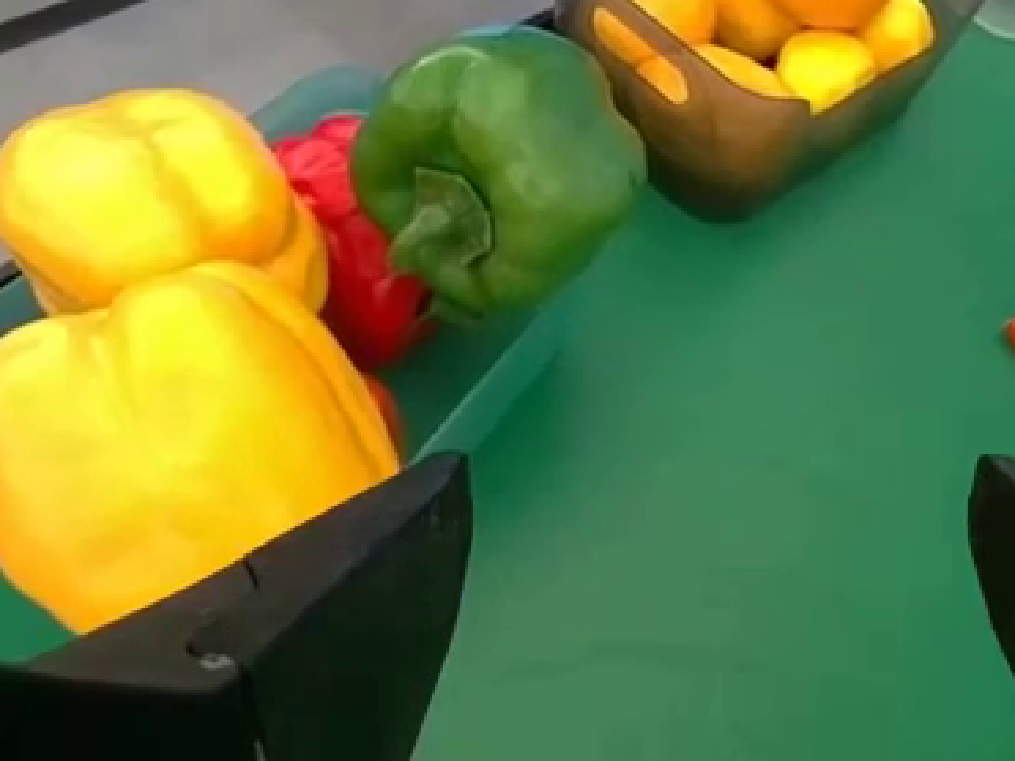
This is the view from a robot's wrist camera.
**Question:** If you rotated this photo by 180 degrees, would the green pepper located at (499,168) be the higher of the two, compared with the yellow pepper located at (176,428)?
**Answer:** no

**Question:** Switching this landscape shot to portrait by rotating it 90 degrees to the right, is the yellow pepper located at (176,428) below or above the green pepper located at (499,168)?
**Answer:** above

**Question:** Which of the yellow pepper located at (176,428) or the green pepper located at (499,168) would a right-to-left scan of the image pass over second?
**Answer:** the yellow pepper

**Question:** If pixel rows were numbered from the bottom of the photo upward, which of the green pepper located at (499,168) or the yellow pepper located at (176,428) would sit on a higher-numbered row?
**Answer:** the green pepper

